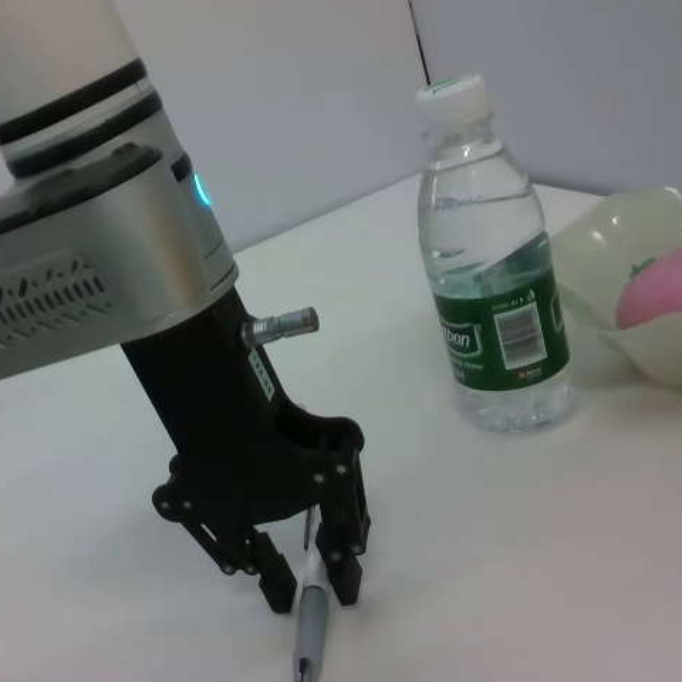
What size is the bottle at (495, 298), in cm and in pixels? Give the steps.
Real size: about 17.7 cm
Opposite edges: (452, 81), (521, 429)
Size in pixels = sqrt((521 - 452)^2 + (429 - 81)^2) = 355 px
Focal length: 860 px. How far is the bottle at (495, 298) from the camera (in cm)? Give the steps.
Distance = focal length * real size / size in pixels = 860 * 17.7 / 355 = 42.9 cm
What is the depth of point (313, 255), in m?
0.81
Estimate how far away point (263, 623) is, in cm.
38.4
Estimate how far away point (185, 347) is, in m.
0.30
